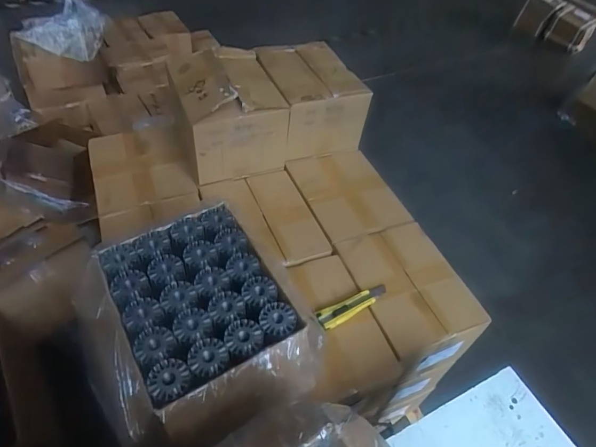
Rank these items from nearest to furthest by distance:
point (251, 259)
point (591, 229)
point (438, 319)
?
point (251, 259) → point (438, 319) → point (591, 229)

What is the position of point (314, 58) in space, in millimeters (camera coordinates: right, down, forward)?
(42, -427, 1069)

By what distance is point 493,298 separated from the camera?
70.03 inches

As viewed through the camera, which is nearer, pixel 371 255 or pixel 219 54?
pixel 371 255

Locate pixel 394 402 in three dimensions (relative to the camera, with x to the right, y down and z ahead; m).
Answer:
(0.220, 0.411, 0.943)

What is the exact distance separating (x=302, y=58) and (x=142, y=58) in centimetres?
110.8

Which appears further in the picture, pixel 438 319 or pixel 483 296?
pixel 483 296

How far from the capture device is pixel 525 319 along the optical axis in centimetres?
166.0

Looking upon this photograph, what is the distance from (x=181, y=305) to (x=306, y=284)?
29.4 cm

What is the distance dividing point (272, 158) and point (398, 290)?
43.4 cm

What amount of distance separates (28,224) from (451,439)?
1260 millimetres

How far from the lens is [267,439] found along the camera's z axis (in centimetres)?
40.5

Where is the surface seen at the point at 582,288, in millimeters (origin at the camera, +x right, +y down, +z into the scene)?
(1161, 266, 1678)

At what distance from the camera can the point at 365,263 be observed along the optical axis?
0.866m

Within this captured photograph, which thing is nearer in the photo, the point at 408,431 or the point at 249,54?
the point at 408,431

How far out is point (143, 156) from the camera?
3.416ft

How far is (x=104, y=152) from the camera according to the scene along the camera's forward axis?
1.050 meters

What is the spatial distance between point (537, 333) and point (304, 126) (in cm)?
128.7

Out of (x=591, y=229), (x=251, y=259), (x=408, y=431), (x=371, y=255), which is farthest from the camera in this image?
(x=591, y=229)

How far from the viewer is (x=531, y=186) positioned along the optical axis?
2.059 m

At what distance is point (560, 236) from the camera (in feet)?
6.482

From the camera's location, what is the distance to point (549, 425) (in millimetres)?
568

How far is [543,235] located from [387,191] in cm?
138.4
